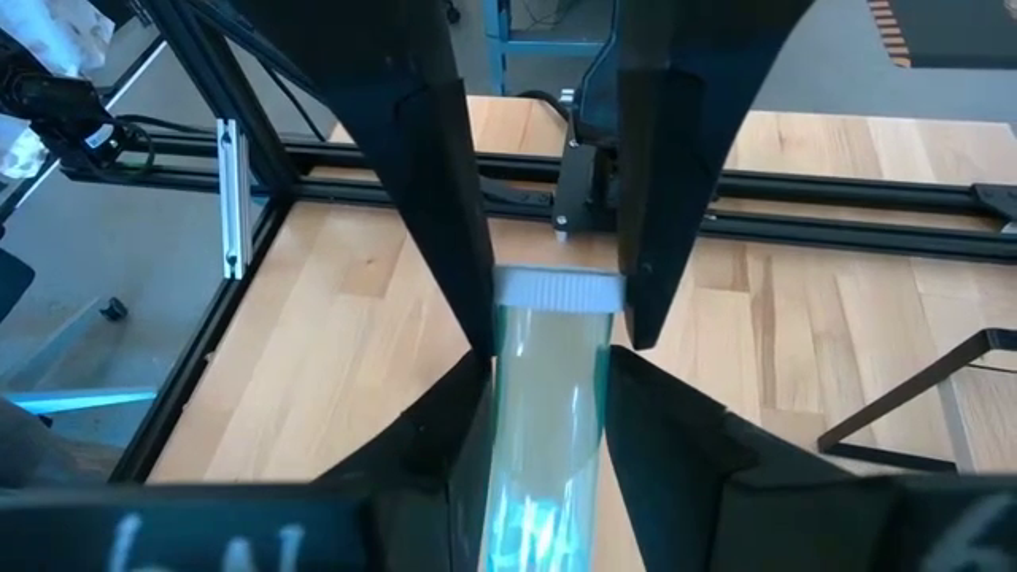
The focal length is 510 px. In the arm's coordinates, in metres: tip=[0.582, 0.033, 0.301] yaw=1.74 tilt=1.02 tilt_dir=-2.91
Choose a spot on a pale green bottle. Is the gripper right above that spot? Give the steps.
Pale green bottle: pixel (549, 399)
Spot straight below the gripper: (554, 368)
Offset right in the picture ≈ -0.002 m
Offset up in the picture ≈ -0.012 m
Picture right, in the arm's axes = (cos(yaw), sin(yaw)) = (cos(1.74), sin(1.74)) = (-0.168, 0.986)
Picture up, in the arm's axes = (-sin(yaw), cos(yaw)) = (-0.986, -0.168)
Move = offset right * picture right + offset up * picture up = -0.002 * (-0.168, 0.986) + (-0.012) * (-0.986, -0.168) = (0.012, 0.000) m
New position = tip + move = (0.582, 0.033) + (0.012, 0.000) = (0.594, 0.033) m
Distance to move = sqrt(0.012^2 + 0.000^2) = 0.012 m
Lined up (within 0.02 m)? 0.012 < 0.02, so yes
